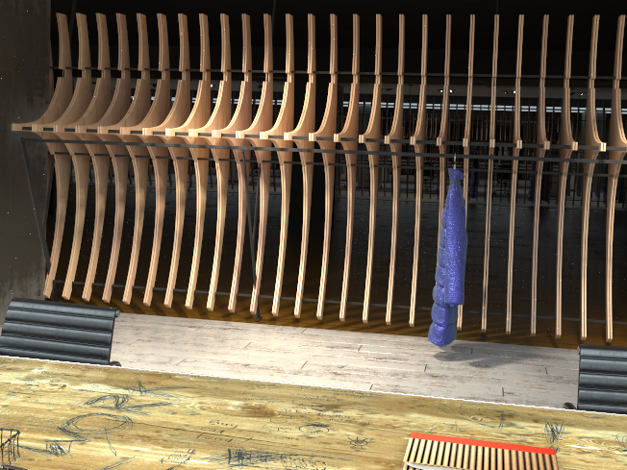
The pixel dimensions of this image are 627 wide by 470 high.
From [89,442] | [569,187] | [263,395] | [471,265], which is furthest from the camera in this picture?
[569,187]

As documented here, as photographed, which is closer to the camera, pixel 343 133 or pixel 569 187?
pixel 343 133

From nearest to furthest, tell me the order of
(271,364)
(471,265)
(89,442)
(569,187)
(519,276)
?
(89,442), (271,364), (519,276), (471,265), (569,187)

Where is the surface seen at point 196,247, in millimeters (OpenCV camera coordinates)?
(-978, 102, 7152)

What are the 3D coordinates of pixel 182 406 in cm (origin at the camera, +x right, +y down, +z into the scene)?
(-38, 49, 251)

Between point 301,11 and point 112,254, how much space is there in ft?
12.0

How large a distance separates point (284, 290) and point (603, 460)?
251 inches

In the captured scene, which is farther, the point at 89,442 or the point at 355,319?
the point at 355,319

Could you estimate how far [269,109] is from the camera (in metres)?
7.03

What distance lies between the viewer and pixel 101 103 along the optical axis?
722 centimetres

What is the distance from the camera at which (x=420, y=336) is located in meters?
6.78

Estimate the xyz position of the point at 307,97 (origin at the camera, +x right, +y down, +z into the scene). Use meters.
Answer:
(-0.05, -1.11, 6.81)

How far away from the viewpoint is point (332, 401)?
2610 millimetres

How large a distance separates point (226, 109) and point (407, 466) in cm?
531

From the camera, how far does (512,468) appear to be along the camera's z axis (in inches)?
81.9

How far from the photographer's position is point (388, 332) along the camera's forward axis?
6.90m

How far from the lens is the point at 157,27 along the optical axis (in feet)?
36.8

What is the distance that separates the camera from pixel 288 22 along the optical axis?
22.3 ft

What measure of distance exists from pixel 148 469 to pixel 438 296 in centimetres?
411

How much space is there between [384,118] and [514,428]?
11.4 meters

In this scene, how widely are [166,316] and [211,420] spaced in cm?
480

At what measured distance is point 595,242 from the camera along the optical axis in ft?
43.1

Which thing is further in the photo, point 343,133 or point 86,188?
point 86,188
